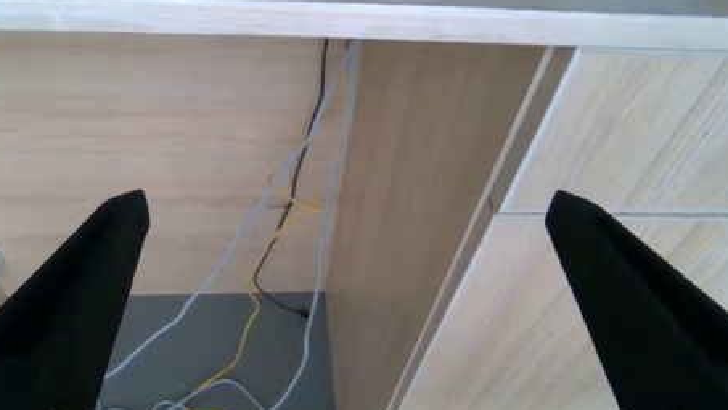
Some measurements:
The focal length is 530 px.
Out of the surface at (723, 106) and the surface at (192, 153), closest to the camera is the surface at (723, 106).
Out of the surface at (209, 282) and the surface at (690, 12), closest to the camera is the surface at (690, 12).
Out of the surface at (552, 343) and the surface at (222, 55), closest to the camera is the surface at (552, 343).
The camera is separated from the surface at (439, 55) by 48.9 cm.
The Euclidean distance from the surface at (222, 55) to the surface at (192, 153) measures 20.4 cm.
